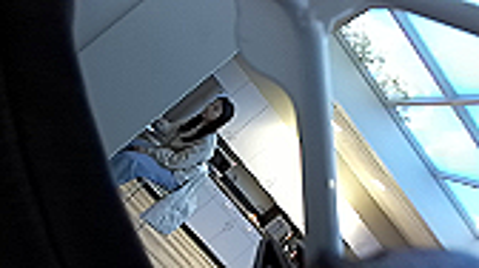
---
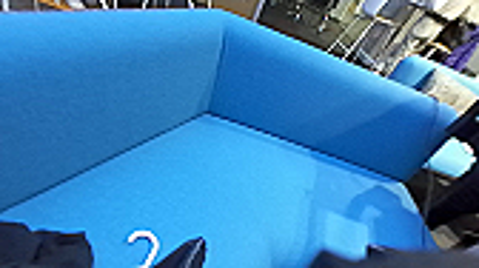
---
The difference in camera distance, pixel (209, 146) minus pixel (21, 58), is 0.41m.
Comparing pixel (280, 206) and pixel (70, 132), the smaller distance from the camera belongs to pixel (70, 132).
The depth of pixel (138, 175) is 0.65m.
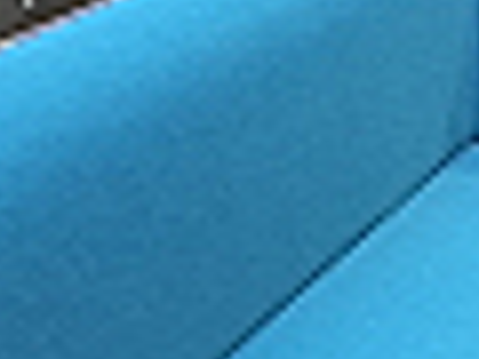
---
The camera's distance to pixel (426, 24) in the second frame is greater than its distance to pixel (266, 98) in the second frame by 2.03m.
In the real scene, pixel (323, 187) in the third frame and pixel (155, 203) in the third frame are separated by 0.21m, point to point.
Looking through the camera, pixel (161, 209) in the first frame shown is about 2.12m away.
